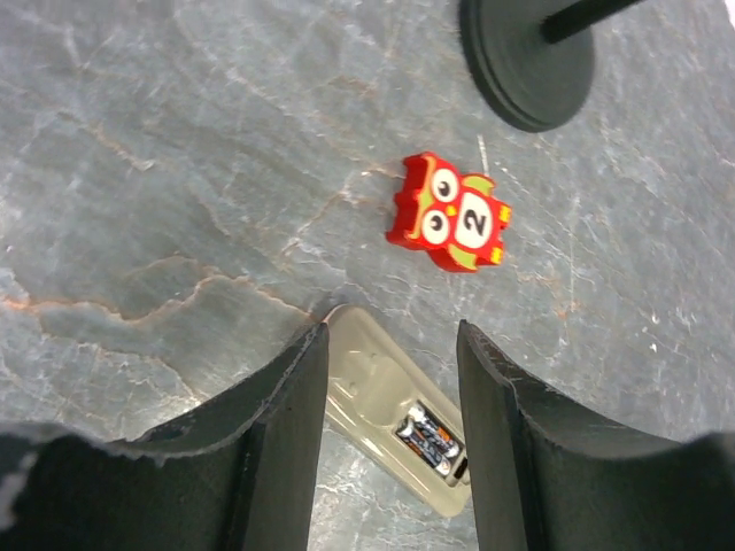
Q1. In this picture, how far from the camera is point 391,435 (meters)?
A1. approximately 0.237 m

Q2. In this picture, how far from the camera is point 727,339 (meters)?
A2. approximately 0.489 m

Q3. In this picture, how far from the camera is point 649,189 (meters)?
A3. approximately 0.402 m

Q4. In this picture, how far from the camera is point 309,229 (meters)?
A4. approximately 0.238 m

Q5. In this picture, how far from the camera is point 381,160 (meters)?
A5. approximately 0.259 m

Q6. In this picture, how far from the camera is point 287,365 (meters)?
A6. approximately 0.113 m

